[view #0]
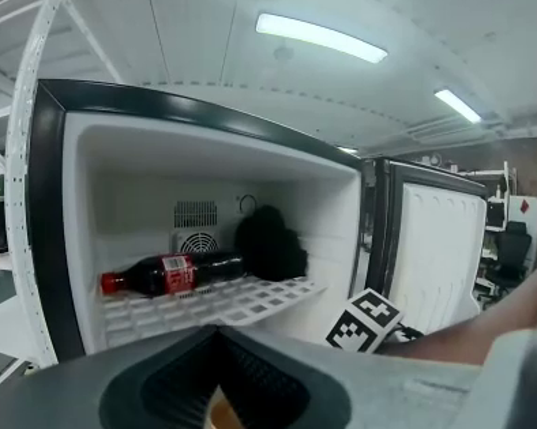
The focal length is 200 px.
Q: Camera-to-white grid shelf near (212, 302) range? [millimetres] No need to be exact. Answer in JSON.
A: {"result_mm": 269}
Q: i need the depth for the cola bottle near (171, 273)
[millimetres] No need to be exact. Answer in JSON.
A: {"result_mm": 254}
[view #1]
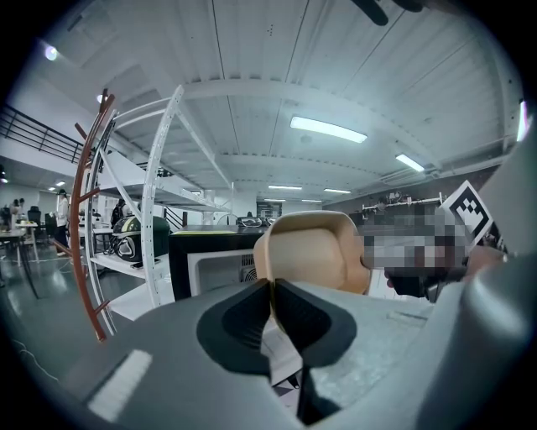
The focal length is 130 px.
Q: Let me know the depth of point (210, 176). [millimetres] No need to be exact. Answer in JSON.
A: {"result_mm": 1579}
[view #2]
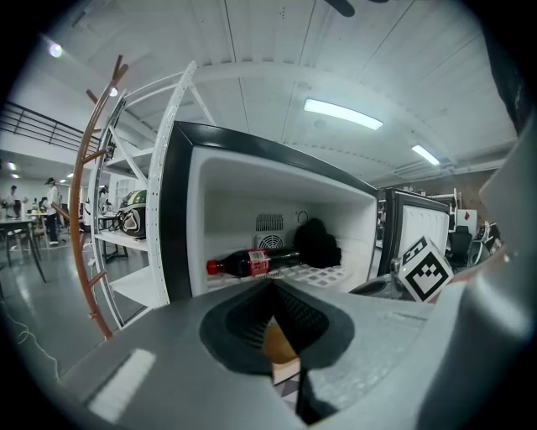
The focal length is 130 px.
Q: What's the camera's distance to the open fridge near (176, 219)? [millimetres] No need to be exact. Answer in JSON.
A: {"result_mm": 85}
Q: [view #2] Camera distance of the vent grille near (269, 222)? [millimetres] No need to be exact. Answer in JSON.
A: {"result_mm": 360}
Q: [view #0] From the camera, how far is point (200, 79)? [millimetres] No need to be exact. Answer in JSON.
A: {"result_mm": 2459}
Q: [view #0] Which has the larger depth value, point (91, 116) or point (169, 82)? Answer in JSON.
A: {"result": "point (169, 82)"}
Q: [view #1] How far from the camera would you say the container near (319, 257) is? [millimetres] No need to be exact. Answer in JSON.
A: {"result_mm": 160}
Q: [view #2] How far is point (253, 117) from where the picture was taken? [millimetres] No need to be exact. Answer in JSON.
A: {"result_mm": 1973}
